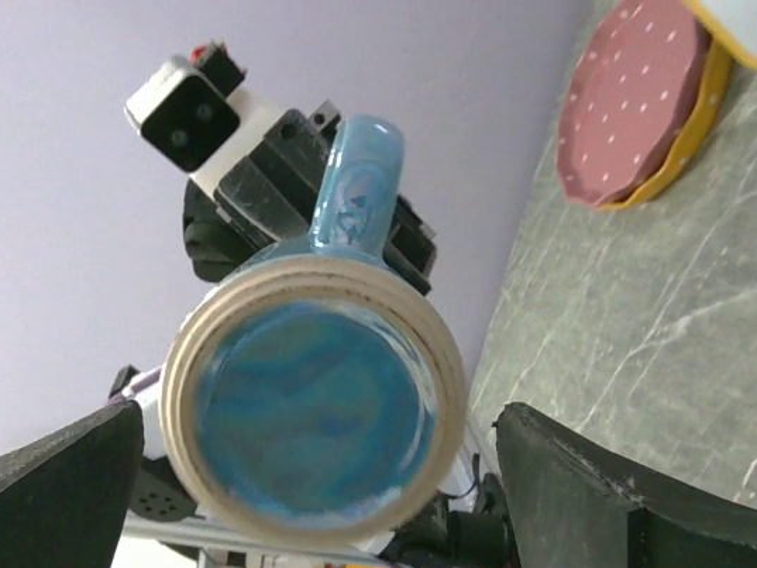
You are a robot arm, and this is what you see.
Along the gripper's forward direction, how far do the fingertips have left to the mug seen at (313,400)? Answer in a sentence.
The forward distance from the fingertips along the approach axis to the mug is 0.8 cm.
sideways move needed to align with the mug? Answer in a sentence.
Measured sideways from the fingers, the position of the mug is 0.2 cm to the left.
